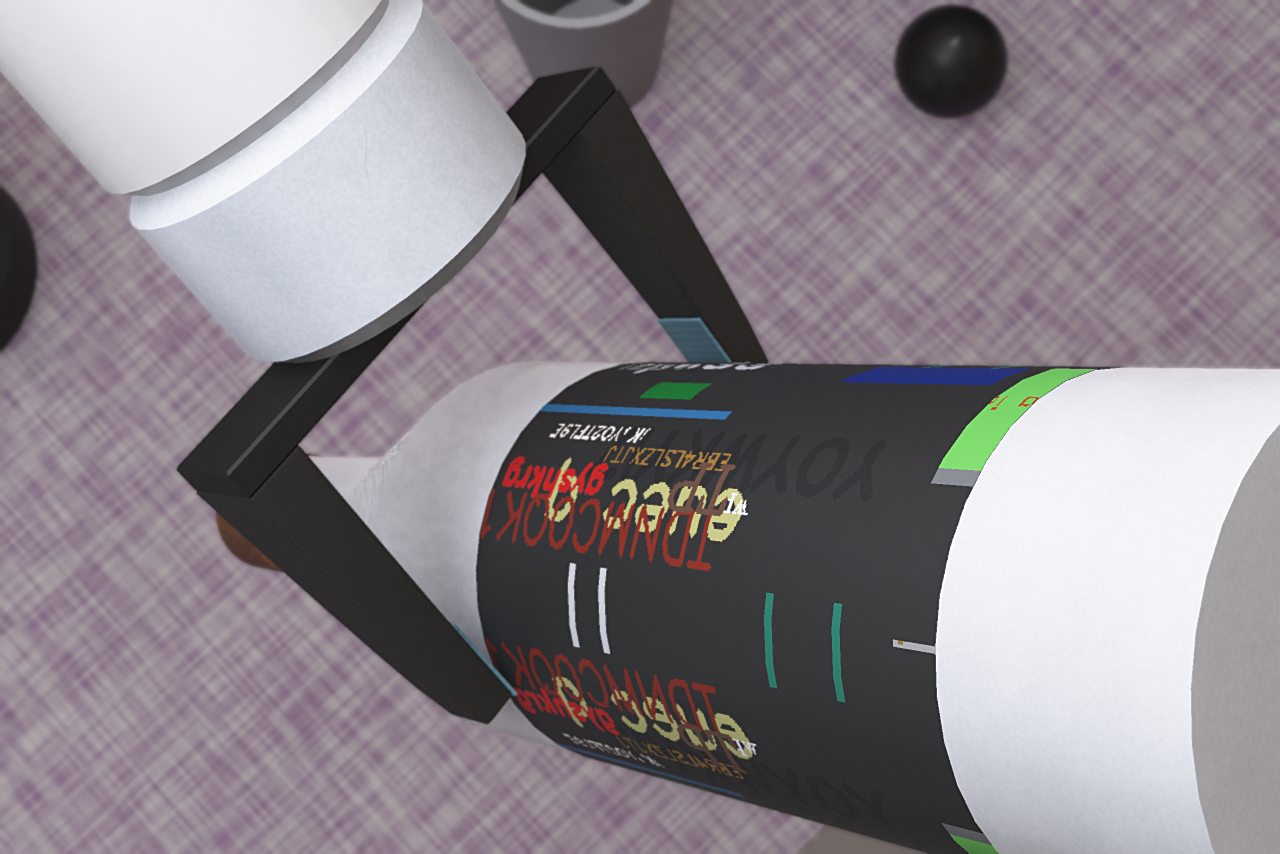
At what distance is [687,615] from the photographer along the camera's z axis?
294 mm

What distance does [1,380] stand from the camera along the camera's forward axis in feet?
2.231

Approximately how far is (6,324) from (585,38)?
0.231 metres

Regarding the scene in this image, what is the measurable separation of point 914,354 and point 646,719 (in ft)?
1.246

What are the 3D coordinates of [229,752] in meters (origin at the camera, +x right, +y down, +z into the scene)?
(-0.139, 0.110, 0.650)

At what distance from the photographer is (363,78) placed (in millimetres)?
291

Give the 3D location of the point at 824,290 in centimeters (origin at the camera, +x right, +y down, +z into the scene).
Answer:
(6.5, -4.8, 67.8)

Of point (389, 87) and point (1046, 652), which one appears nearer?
point (1046, 652)

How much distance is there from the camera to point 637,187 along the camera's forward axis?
0.349 metres

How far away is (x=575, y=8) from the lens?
699 mm

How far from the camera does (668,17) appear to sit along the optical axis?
2.102 feet

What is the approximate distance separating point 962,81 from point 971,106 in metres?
0.012

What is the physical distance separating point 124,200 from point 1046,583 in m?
0.520

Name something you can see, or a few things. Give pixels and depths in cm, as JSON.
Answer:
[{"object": "ball", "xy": [950, 61], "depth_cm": 65.4}]

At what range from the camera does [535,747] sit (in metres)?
0.647

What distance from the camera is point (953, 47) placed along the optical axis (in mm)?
654

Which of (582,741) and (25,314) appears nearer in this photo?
(582,741)
